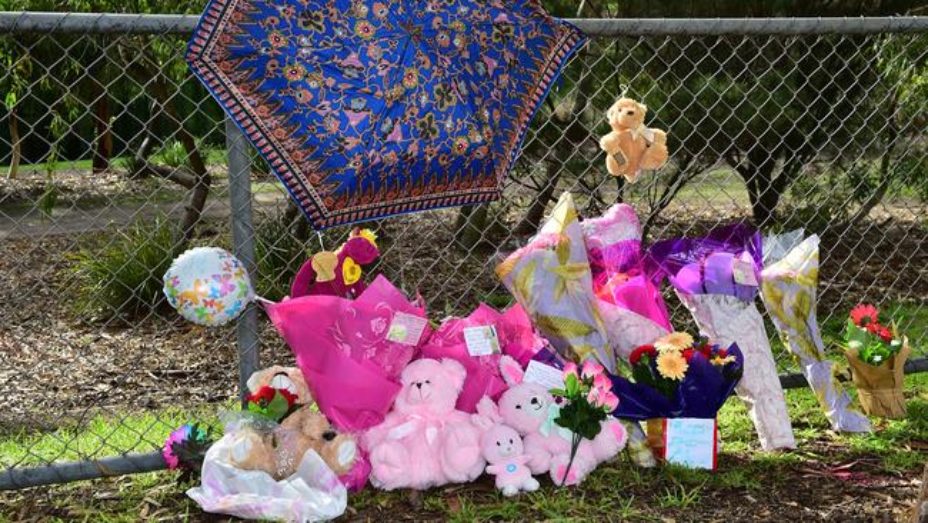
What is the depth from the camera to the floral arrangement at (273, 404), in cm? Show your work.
Edges: (247, 393), (295, 410)
Actual size across the view ≈ 14.4 cm
Apparent size = √((295 − 247)² + (410 − 393)²) = 51 px
Focal length ≈ 1100 px
Distance from the camera = focal length × actual size ÷ apparent size = 1100 × 14.4 ÷ 51 = 310.6 cm
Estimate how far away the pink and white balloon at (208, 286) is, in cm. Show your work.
Edges: (162, 287), (252, 287)
Actual size across the view ≈ 25.2 cm
Apparent size = 252 − 162 = 90 px
Distance from the camera = focal length × actual size ÷ apparent size = 1100 × 25.2 ÷ 90 = 308.0 cm
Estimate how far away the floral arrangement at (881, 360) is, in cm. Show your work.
Edges: (877, 309), (869, 415)
Actual size across the view ≈ 37.1 cm
Apparent size = √((877 − 869)² + (415 − 309)²) = 106 px
Distance from the camera = focal length × actual size ÷ apparent size = 1100 × 37.1 ÷ 106 = 385.0 cm
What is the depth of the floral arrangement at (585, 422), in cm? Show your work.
Edges: (564, 366), (570, 472)
Actual size across the view ≈ 29.9 cm
Apparent size = √((570 − 564)² + (472 − 366)²) = 106 px
Distance from the camera = focal length × actual size ÷ apparent size = 1100 × 29.9 ÷ 106 = 310.3 cm
